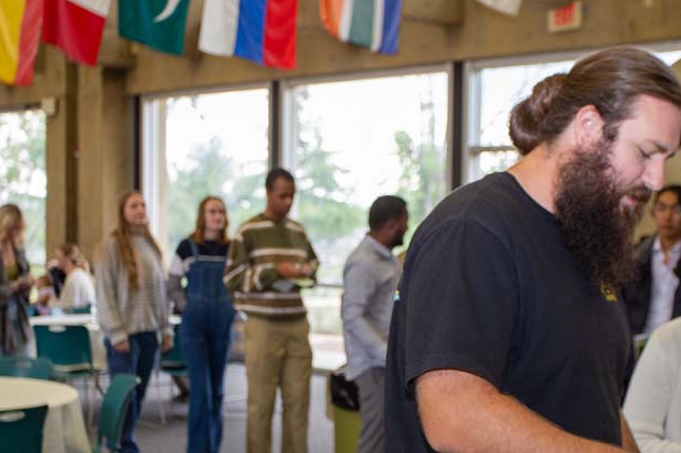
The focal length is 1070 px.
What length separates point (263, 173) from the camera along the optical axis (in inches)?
515

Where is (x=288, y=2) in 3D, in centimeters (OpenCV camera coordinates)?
(-38, -165, 806)

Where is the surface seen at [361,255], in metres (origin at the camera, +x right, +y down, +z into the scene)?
(0.11, 0.15, 5.54)

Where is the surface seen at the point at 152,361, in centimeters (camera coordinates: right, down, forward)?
(-128, 93, 738)

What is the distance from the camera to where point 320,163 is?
40.9 ft

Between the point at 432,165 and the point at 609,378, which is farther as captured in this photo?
the point at 432,165

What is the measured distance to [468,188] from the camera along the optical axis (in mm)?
1861

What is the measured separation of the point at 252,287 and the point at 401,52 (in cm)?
524

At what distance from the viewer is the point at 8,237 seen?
303 inches

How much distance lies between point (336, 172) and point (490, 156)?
2.36 metres

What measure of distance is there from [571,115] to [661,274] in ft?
15.3

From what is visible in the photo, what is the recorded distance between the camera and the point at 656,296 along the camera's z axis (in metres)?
6.26

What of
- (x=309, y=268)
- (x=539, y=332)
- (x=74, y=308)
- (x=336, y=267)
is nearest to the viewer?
(x=539, y=332)

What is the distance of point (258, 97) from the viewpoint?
1310 cm

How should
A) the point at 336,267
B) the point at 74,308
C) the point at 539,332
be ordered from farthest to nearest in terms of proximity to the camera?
the point at 336,267
the point at 74,308
the point at 539,332

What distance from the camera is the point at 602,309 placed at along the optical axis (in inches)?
73.9

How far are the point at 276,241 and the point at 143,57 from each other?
8091 millimetres

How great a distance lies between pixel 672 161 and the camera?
7.24 meters

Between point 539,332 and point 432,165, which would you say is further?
point 432,165

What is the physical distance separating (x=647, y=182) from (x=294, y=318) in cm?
488

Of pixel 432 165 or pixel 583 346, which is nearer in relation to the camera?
pixel 583 346

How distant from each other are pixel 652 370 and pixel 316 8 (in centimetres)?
776

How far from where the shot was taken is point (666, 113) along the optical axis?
181cm
